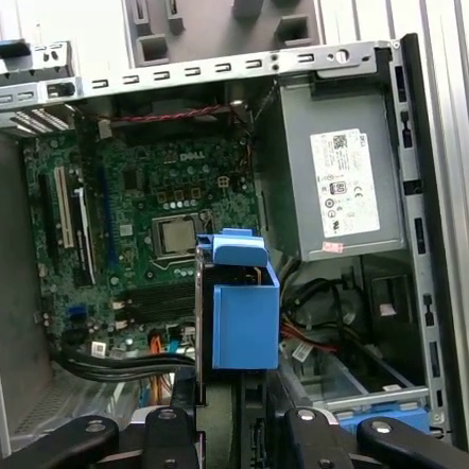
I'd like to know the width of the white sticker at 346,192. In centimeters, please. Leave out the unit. 4.2
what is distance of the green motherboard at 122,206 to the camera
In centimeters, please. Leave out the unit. 45.2
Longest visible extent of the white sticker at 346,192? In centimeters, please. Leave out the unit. 7.7
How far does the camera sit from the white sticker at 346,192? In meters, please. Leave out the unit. 0.314
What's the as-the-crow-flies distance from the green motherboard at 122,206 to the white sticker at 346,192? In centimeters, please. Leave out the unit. 23.9
